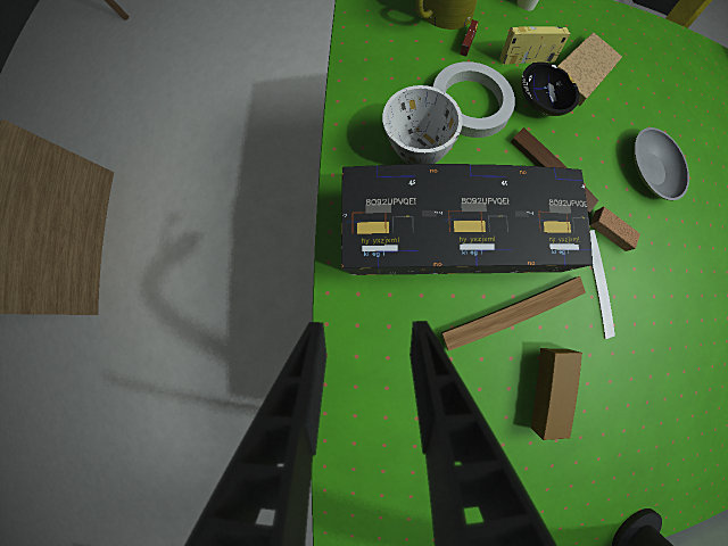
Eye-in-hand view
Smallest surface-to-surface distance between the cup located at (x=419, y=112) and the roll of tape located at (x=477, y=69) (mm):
14 mm
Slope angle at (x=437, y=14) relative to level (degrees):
87°
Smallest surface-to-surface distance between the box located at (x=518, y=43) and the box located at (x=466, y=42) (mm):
46 mm
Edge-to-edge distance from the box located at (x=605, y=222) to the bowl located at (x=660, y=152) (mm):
68 mm
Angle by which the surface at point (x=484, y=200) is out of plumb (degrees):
90°
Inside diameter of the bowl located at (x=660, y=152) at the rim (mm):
103 mm
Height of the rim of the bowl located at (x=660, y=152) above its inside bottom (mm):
26 mm
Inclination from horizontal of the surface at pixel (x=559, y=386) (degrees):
0°
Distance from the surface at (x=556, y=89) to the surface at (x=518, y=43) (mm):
83 mm
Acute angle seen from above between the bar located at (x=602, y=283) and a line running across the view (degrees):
79°
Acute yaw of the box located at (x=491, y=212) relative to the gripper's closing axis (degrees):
0°
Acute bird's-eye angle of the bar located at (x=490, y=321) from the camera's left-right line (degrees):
20°
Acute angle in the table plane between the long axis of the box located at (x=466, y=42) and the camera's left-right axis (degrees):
67°
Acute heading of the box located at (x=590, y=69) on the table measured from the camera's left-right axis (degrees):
45°
